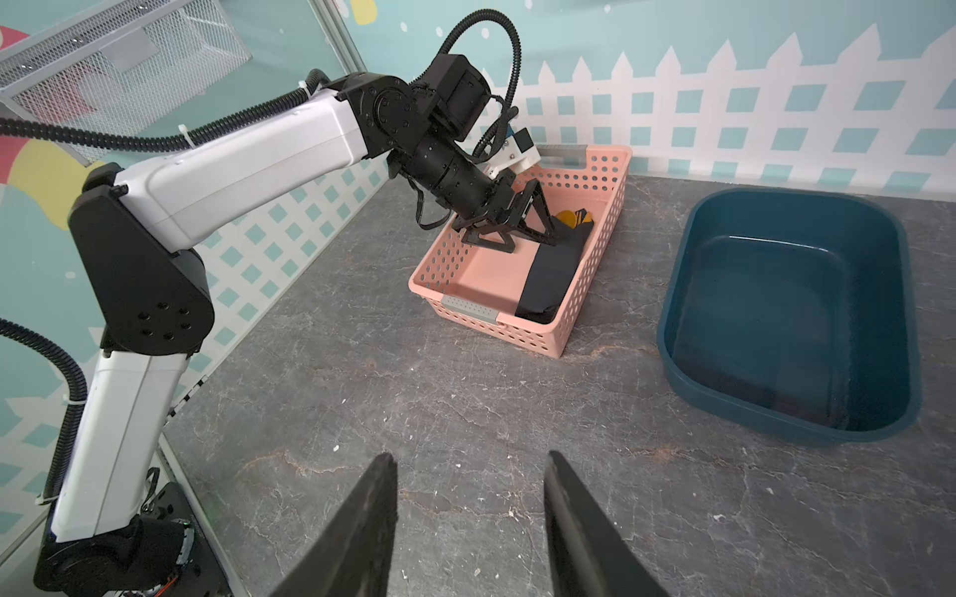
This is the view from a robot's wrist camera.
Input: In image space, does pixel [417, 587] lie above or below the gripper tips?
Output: Pixel [417, 587] appears below the gripper tips in the photo.
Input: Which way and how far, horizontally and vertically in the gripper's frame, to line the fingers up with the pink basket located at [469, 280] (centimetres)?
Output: The in-plane displacement from the gripper axis to the pink basket located at [469, 280] amounts to 0.6 cm right and 14.1 cm down.
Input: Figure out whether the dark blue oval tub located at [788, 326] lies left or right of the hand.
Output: Right, judging by the image.
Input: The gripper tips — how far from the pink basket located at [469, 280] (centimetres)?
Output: The fingertips are 43.3 cm from the pink basket located at [469, 280].
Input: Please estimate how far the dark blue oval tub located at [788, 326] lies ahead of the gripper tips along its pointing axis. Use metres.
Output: Close to 0.221 m.
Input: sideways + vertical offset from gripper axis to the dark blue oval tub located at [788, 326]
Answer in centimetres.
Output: The in-plane displacement from the gripper axis to the dark blue oval tub located at [788, 326] amounts to 32.9 cm right and 10.0 cm down.
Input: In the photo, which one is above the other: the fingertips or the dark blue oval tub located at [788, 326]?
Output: In the photo, the dark blue oval tub located at [788, 326] is above the fingertips.
